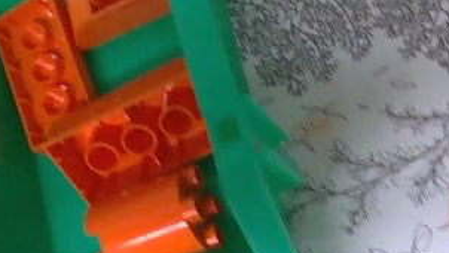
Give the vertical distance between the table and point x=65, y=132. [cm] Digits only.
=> 3.6
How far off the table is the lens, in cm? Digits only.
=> 21.5
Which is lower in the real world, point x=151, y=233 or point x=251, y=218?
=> point x=151, y=233
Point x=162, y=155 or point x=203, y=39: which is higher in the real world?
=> point x=203, y=39
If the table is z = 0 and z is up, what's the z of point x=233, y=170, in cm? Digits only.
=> 7.7
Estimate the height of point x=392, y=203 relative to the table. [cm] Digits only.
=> 0.0
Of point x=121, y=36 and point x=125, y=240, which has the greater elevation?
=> point x=125, y=240
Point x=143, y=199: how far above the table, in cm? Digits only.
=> 3.2
